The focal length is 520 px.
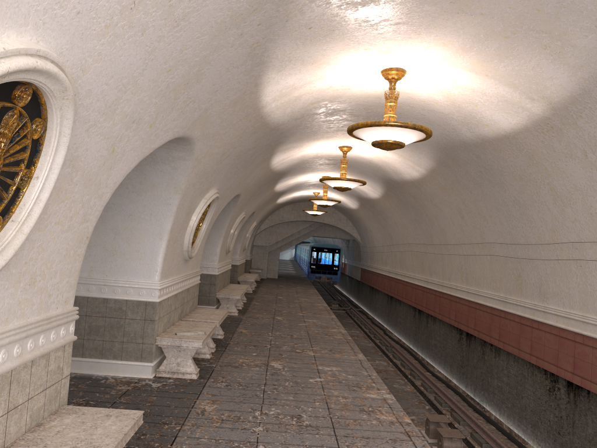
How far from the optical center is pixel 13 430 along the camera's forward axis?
3.17 metres

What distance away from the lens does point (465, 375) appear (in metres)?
11.1

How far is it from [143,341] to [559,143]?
564cm

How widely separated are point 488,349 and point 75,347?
742 cm

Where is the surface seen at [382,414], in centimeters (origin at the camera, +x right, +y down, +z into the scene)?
(95, 217, 589)

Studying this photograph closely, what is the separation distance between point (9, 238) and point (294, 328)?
9.20 meters

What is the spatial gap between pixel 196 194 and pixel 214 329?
2.14 meters

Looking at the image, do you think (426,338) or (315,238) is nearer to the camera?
(426,338)

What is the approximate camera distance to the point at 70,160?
3203 millimetres

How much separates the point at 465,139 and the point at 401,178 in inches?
173

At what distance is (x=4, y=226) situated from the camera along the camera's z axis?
272 centimetres

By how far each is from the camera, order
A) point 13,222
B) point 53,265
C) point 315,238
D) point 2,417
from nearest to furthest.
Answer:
point 13,222 → point 2,417 → point 53,265 → point 315,238

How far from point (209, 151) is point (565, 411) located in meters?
6.05

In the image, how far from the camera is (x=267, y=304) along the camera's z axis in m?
15.6

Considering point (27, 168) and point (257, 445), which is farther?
point (257, 445)

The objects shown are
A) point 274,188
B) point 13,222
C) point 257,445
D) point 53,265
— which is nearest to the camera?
point 13,222

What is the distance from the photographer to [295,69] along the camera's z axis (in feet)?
18.2

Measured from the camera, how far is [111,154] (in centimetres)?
376

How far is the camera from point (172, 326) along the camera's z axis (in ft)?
25.0

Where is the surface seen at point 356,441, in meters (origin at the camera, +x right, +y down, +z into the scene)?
(0.56, 2.10, 5.00)

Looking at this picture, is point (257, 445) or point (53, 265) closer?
point (53, 265)

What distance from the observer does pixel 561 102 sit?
5390 mm

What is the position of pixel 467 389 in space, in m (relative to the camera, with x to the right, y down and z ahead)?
(3.58, 3.50, 10.92)
